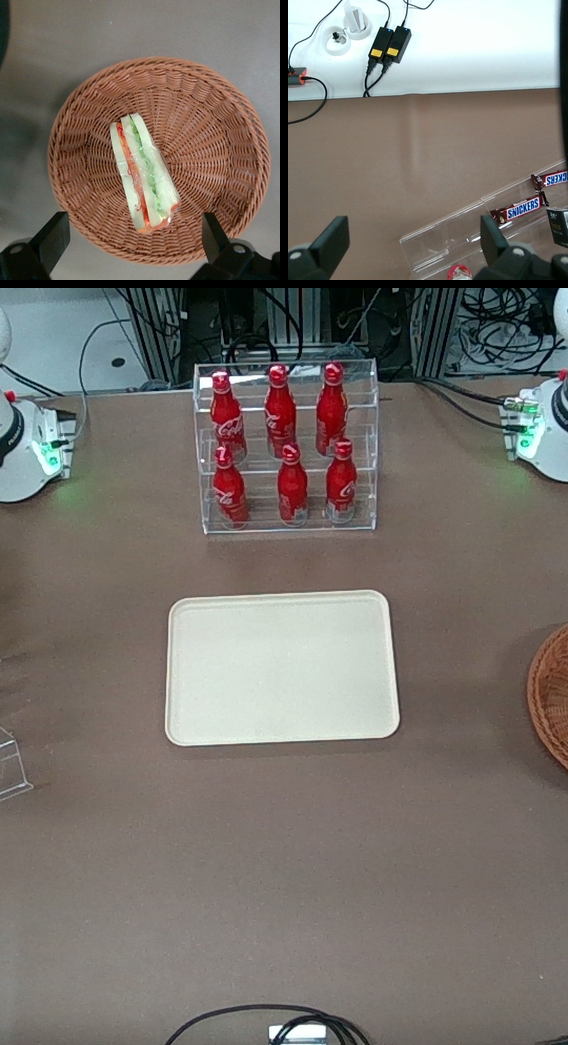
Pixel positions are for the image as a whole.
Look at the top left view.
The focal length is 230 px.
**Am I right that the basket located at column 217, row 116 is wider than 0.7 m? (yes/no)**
no

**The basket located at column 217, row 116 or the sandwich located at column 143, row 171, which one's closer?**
Going with the sandwich.

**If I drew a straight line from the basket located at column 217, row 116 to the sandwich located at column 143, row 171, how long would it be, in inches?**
5.2 in

